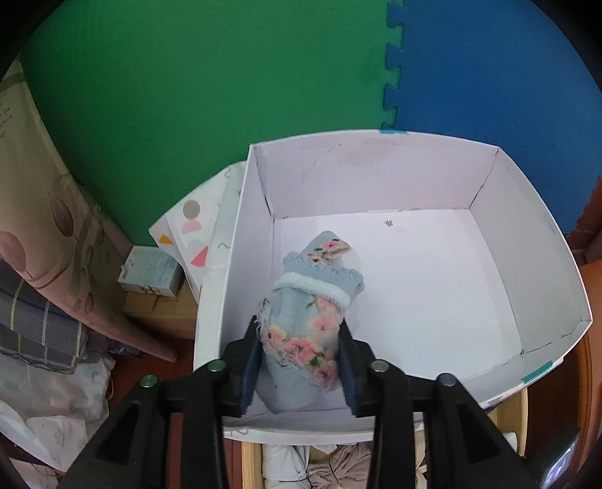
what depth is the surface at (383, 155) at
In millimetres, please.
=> roughly 213 mm
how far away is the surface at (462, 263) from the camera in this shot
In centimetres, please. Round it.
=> roughly 23 cm
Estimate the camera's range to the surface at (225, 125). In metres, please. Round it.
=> roughly 0.33 m
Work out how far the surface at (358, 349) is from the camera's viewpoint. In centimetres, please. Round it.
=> roughly 9 cm
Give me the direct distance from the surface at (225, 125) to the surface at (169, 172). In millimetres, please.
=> roughly 159 mm
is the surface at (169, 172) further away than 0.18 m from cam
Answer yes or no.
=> yes
